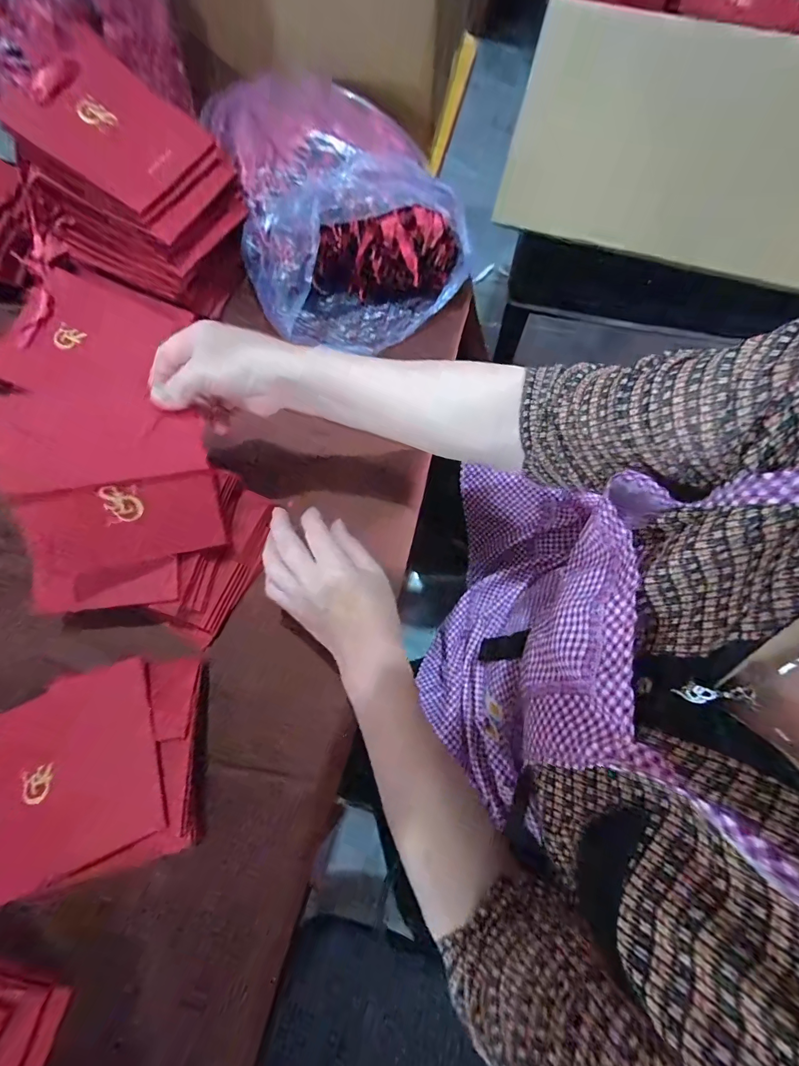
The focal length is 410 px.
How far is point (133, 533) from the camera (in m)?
0.339
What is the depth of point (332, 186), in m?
0.417
